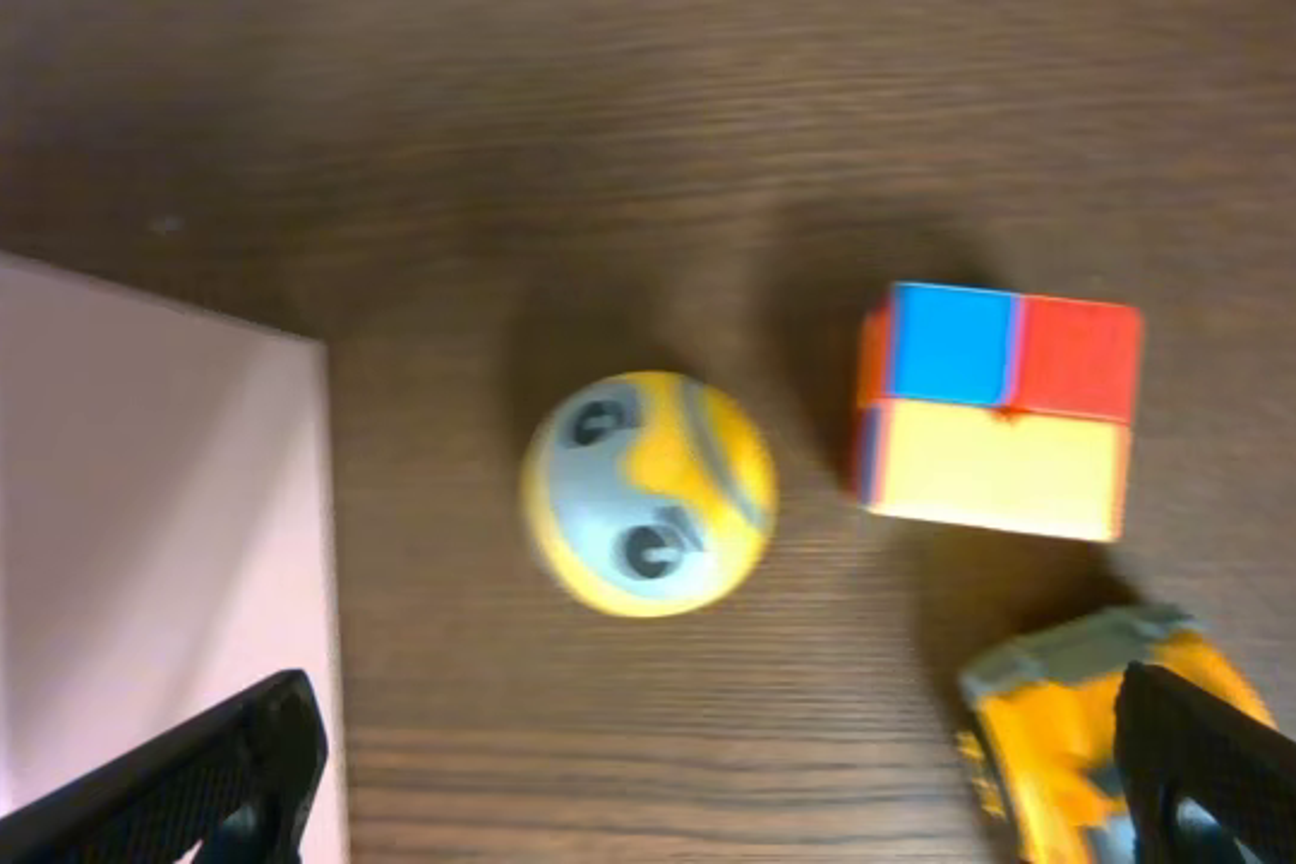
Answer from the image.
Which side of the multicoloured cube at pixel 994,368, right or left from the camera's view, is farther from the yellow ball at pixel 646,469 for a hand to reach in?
right

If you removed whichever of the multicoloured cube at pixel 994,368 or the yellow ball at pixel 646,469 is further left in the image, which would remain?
the multicoloured cube

